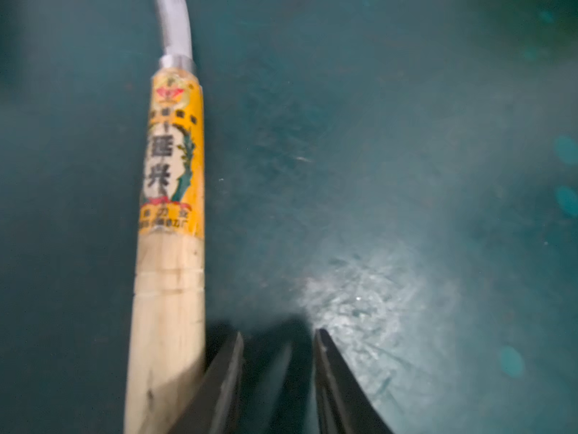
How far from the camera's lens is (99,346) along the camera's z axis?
0.293ft

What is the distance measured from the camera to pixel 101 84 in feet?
0.353

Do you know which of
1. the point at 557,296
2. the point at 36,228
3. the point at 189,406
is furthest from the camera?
the point at 557,296

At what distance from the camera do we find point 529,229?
0.123 m

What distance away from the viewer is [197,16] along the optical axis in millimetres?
121

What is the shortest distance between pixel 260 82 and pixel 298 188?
5.4 cm

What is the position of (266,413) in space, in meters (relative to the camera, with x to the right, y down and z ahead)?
(-0.009, 0.070, 0.093)

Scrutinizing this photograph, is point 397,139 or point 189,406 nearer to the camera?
point 189,406

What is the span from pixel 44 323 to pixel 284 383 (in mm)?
93

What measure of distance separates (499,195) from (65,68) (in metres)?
0.216

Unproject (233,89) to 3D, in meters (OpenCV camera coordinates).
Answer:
(-0.027, -0.059, 0.116)

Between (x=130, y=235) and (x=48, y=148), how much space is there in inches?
2.02

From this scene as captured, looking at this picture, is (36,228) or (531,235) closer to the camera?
(36,228)

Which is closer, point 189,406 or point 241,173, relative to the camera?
point 189,406

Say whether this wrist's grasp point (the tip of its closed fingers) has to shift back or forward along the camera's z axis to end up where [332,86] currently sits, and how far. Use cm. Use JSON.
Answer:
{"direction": "forward", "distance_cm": 2.8}

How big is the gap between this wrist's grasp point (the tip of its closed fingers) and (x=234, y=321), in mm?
20

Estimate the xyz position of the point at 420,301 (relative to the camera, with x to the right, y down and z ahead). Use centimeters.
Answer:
(5.7, 3.4, 11.0)

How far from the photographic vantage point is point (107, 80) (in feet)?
0.356

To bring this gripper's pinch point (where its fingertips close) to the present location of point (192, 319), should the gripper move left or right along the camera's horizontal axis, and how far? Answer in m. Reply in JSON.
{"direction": "left", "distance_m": 0.029}

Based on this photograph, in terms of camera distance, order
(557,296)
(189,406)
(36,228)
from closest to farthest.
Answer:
1. (189,406)
2. (36,228)
3. (557,296)

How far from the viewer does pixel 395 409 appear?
0.329 ft

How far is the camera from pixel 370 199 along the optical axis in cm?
11.5

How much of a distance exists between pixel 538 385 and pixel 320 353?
0.101 meters

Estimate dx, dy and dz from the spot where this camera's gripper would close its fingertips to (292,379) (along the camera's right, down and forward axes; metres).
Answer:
(0.005, 0.011, 0.001)

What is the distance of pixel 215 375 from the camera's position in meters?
0.074

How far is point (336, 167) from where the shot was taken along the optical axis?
0.380 ft

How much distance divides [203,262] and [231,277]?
1.4 cm
